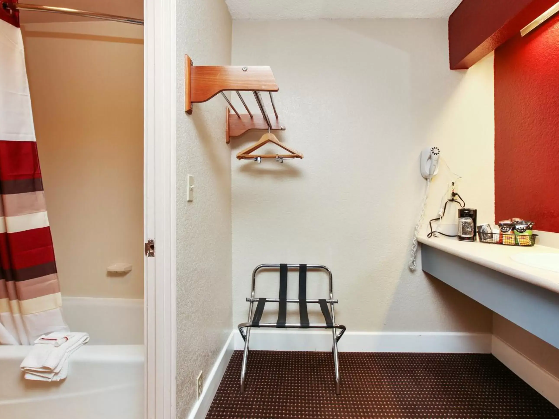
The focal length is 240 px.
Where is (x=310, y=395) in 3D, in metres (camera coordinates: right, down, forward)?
(0.18, 1.05, 1.36)

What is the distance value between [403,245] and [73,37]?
273 cm

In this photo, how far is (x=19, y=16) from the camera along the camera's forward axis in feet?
4.50

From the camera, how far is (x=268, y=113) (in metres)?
1.70

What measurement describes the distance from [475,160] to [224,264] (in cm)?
190

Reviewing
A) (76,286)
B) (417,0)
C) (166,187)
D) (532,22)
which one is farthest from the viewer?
(76,286)

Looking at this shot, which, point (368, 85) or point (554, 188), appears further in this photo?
point (368, 85)

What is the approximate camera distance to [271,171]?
1.77m

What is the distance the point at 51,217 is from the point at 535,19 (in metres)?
3.14

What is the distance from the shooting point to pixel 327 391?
4.53 ft

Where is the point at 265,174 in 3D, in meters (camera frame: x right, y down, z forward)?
(-0.09, -0.25, 1.77)

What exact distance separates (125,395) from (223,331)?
599 mm

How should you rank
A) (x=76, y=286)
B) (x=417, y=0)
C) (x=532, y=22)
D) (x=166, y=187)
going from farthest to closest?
(x=76, y=286) > (x=417, y=0) > (x=532, y=22) > (x=166, y=187)

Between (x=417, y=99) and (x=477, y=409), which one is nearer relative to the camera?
(x=477, y=409)

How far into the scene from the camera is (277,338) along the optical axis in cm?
177

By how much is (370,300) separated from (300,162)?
1.12 metres

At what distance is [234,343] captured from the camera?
70.4 inches

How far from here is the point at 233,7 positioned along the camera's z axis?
1653 mm

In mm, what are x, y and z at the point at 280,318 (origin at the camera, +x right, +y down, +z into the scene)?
(14, 652, 1463)

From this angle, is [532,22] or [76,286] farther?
[76,286]

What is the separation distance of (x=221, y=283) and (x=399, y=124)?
1.63m

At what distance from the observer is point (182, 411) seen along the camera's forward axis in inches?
42.4

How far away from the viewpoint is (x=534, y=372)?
52.2 inches
